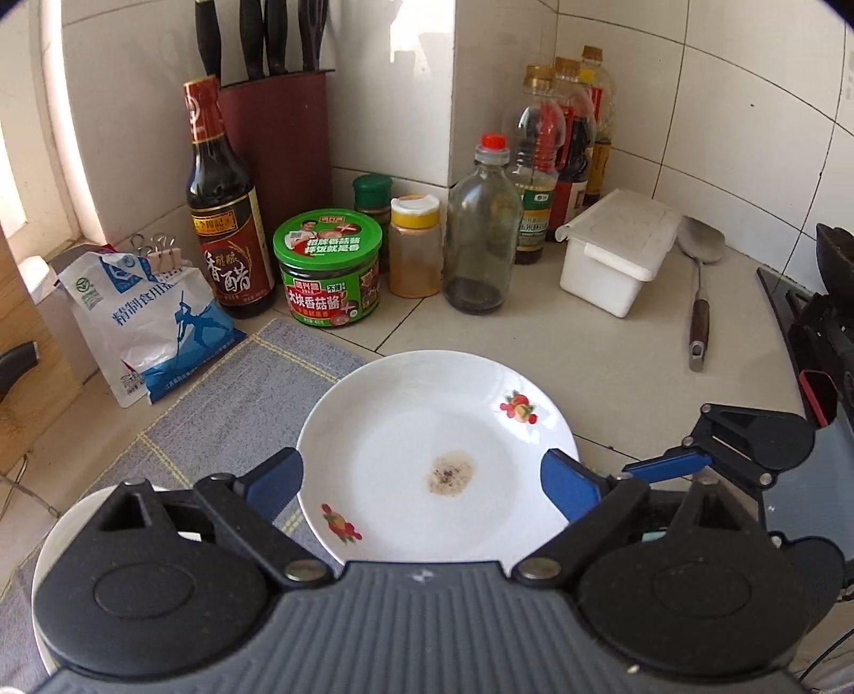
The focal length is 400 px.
* **required jaw opening for the green-lidded sauce jar @ (327,251):** 9.1 cm
* **camera-nearest of the plate @ (422,451) and the green-lidded sauce jar @ (327,251):** The plate
* **the spice jar @ (413,232) depth value:** 36.4 cm
